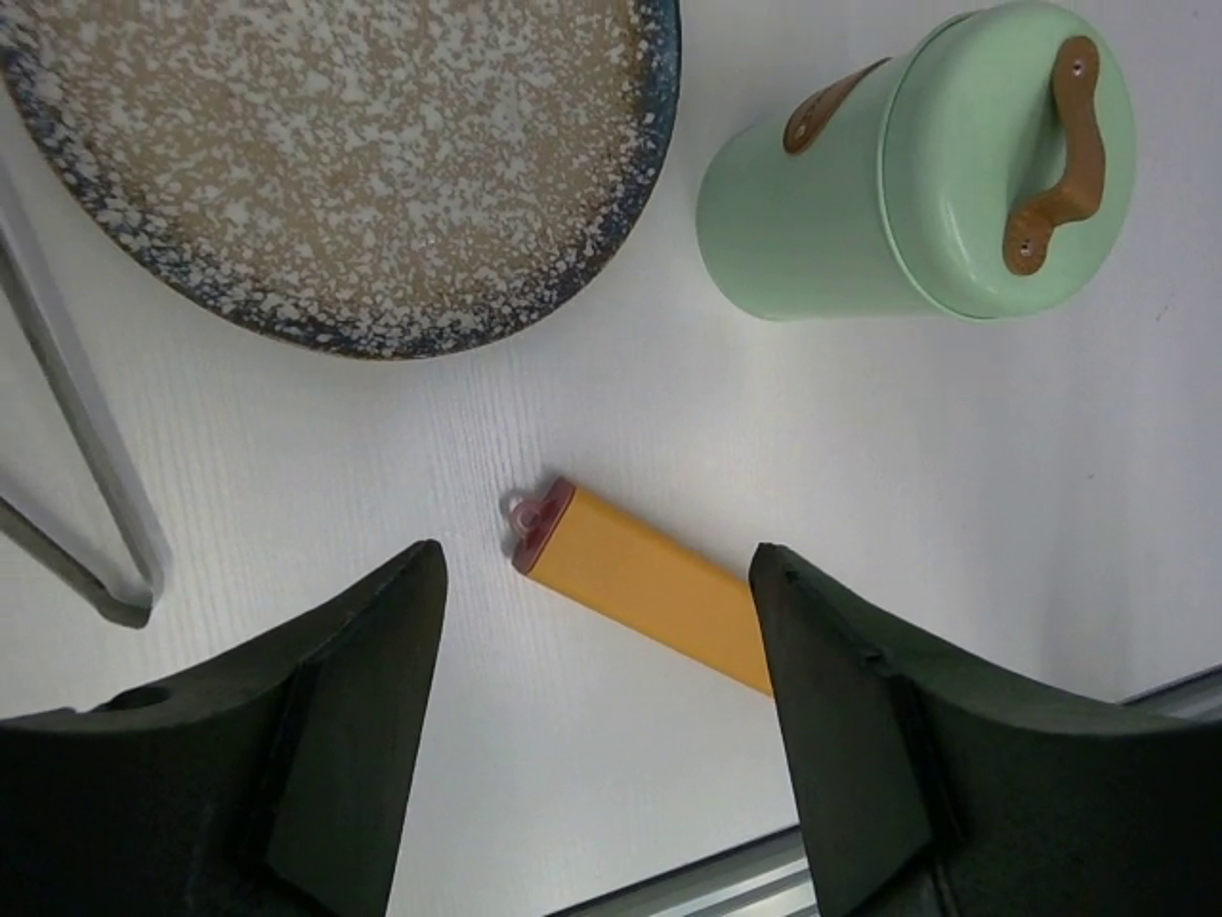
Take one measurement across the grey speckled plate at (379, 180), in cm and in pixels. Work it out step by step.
Physical size ≈ 23.9 cm
Edge pixels: (63, 179), (655, 179)
Size in pixels = 655 − 63 = 592 px
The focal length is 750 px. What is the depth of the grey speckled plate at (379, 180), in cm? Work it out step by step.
Distance from the camera = focal length × physical size / size in pixels = 750 × 23.9 / 592 = 30.3 cm
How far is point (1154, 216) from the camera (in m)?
0.502
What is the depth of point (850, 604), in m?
0.110
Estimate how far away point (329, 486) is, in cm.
34.2
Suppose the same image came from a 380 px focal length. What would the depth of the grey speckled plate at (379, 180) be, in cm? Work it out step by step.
Distance from the camera = focal length × physical size / size in pixels = 380 × 23.9 / 592 = 15.3 cm
